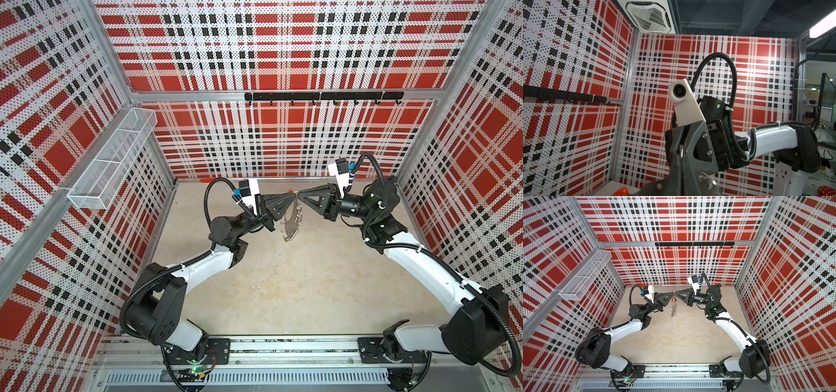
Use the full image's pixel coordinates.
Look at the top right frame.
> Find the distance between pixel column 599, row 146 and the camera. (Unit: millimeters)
648
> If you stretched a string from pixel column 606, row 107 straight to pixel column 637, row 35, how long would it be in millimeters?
503
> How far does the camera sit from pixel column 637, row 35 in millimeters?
804
